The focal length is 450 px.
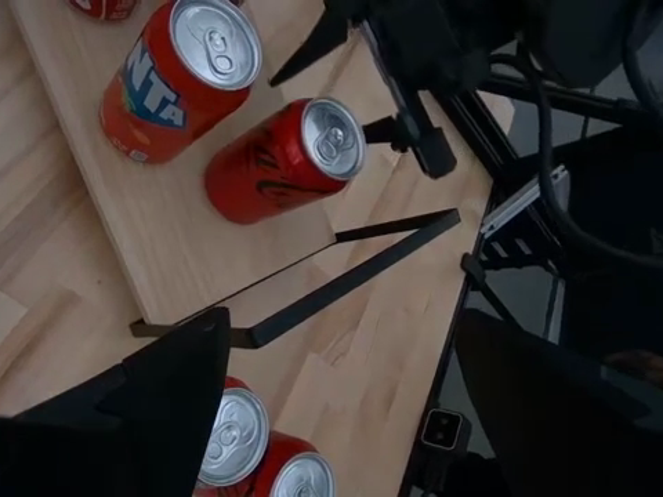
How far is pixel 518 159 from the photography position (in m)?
0.729

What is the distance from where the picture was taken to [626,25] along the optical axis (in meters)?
0.248

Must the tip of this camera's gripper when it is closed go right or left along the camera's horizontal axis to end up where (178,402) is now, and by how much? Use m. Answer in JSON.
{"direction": "left", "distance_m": 0.029}

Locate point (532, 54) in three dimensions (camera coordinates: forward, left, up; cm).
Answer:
(26.6, -11.6, 11.3)

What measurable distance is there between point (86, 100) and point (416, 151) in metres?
0.236

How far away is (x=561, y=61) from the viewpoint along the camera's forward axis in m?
0.255

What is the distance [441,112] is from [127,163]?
50.4cm

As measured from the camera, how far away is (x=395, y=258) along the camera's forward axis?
11.22 inches

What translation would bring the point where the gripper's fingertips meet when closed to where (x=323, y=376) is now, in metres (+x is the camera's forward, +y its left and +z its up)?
(0.352, 0.012, -0.112)

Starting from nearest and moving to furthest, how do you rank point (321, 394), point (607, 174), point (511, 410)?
point (511, 410)
point (321, 394)
point (607, 174)

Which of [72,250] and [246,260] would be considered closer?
[72,250]

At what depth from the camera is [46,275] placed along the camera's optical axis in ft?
1.000

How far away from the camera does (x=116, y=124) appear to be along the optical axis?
0.288 metres

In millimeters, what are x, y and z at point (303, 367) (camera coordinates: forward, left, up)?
(445, 29, -119)

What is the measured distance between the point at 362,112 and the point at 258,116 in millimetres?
199

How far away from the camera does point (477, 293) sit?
0.684m

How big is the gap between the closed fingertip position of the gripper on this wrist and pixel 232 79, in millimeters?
188

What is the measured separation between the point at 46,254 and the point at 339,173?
216 millimetres

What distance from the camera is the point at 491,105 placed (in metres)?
0.780

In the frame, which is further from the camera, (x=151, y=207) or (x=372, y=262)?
(x=151, y=207)

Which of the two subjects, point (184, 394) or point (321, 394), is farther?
point (321, 394)

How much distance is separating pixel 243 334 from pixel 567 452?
175 mm

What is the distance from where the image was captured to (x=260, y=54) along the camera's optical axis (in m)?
0.260

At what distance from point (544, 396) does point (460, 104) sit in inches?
26.92

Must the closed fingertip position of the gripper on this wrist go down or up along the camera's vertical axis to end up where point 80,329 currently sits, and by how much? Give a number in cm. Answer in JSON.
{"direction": "down", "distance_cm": 3.9}

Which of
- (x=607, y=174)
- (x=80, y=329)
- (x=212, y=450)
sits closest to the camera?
(x=212, y=450)

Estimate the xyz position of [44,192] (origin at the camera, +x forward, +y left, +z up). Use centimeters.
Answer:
(31.1, 20.8, 4.1)
